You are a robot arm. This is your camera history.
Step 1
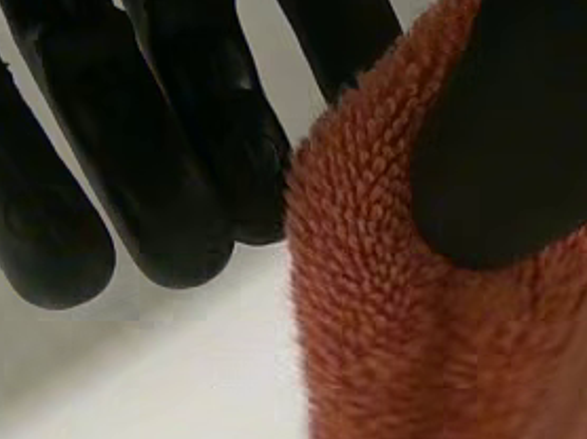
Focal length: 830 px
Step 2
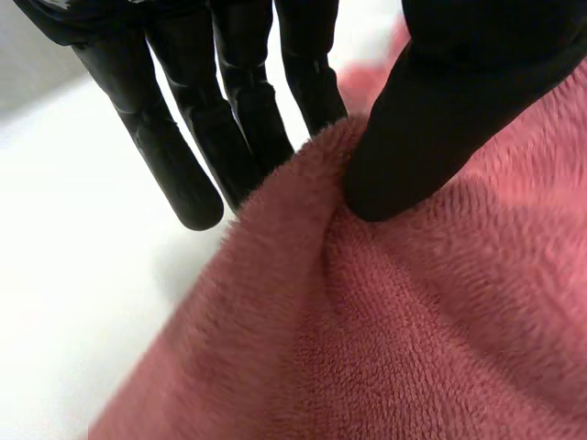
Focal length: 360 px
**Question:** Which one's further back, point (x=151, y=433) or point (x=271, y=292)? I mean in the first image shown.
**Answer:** point (x=271, y=292)

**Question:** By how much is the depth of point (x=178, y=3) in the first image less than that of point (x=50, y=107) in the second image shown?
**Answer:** 15.9 inches

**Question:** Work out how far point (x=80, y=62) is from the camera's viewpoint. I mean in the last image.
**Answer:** 23.5 inches

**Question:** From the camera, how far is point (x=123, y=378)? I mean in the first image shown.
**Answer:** 22.4 inches

